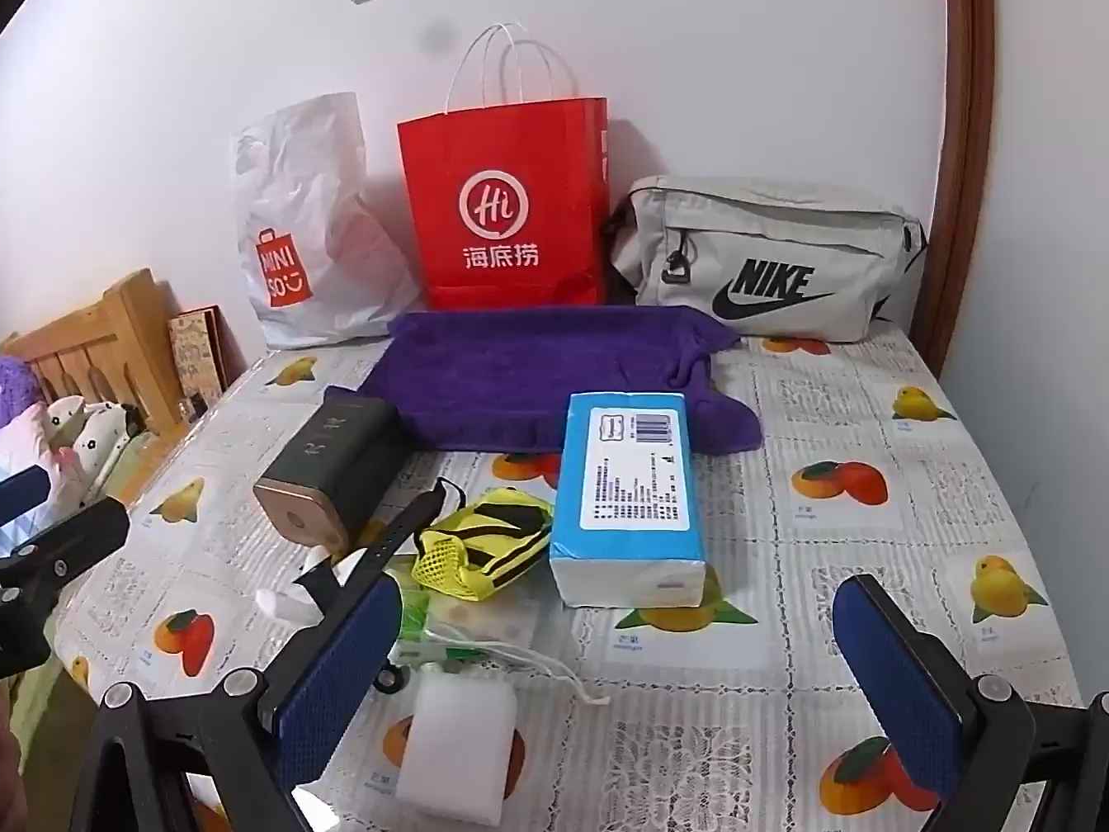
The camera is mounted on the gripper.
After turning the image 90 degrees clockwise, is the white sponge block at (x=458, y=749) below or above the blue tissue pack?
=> Above.
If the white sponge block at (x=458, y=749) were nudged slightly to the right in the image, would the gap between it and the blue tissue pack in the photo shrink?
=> Yes.
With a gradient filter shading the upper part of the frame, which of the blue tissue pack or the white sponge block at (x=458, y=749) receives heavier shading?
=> The blue tissue pack.
